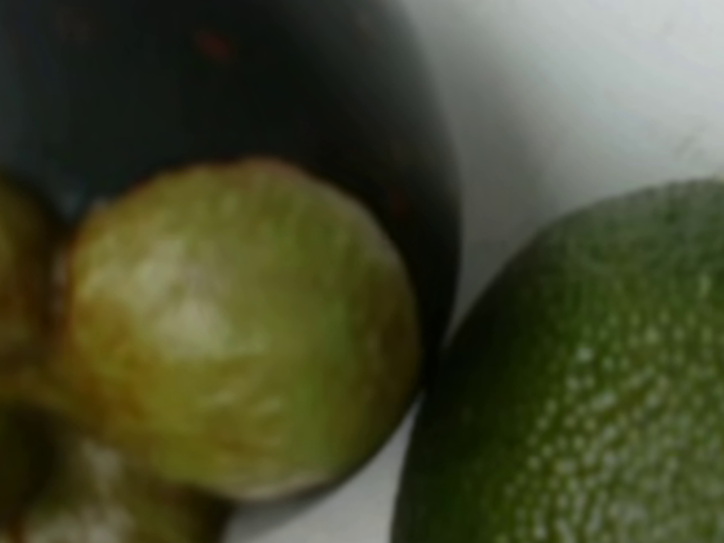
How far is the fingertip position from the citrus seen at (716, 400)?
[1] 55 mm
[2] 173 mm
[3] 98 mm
1

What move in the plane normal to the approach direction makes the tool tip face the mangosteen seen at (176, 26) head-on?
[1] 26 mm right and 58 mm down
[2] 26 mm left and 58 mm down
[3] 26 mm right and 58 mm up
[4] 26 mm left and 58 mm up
4

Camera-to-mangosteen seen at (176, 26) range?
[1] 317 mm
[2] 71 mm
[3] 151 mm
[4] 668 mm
2

